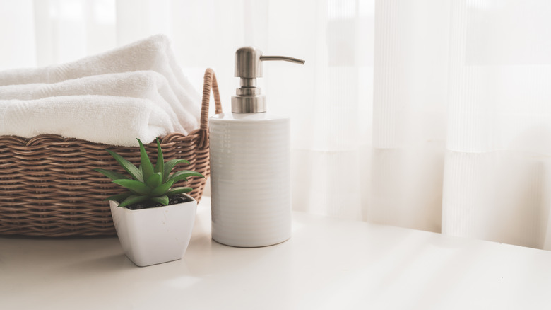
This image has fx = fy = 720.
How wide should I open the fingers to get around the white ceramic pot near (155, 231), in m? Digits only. 0.06
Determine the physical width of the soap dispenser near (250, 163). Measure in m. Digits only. 0.07
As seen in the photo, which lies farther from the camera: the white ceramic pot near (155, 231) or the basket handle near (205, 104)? basket handle
